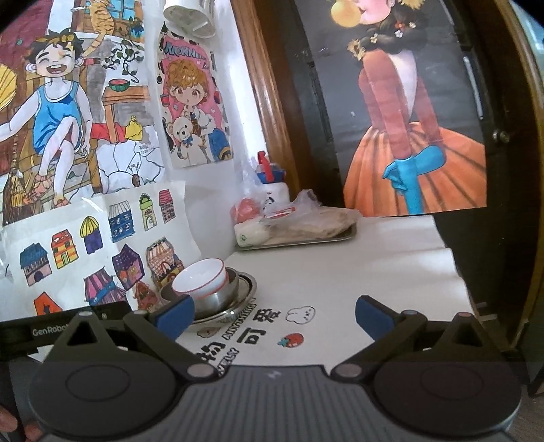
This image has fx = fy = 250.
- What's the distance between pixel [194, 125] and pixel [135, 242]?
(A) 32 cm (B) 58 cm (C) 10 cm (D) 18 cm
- A
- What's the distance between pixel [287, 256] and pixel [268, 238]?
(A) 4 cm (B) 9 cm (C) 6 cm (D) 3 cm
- B
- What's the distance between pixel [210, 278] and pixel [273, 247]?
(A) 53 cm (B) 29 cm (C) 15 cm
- B
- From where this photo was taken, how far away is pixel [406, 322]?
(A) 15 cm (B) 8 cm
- B
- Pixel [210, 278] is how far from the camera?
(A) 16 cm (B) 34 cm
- B
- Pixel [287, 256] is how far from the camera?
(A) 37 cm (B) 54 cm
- B
